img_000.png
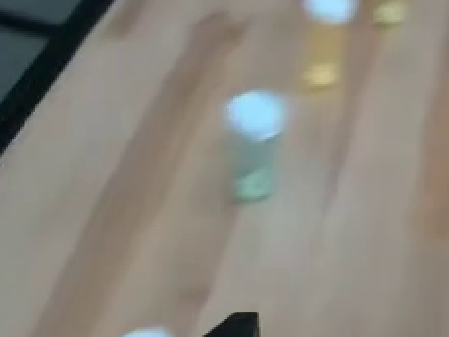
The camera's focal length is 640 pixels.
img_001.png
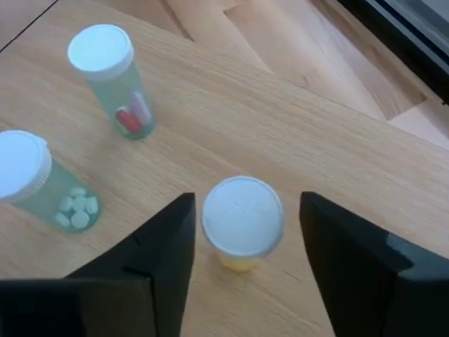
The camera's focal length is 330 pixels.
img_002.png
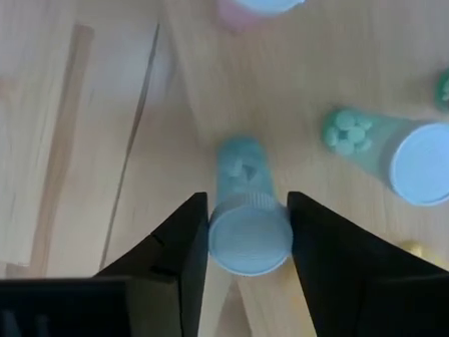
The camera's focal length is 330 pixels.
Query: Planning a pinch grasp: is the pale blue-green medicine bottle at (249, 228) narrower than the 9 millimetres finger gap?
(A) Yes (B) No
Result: B
